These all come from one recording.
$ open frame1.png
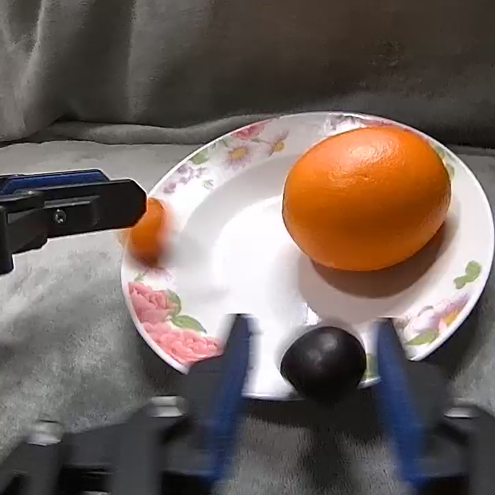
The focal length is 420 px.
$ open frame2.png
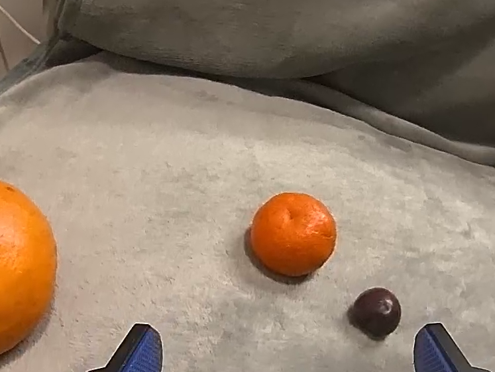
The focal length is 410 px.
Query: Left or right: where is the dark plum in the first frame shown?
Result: right
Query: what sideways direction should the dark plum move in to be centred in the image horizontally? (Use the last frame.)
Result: left
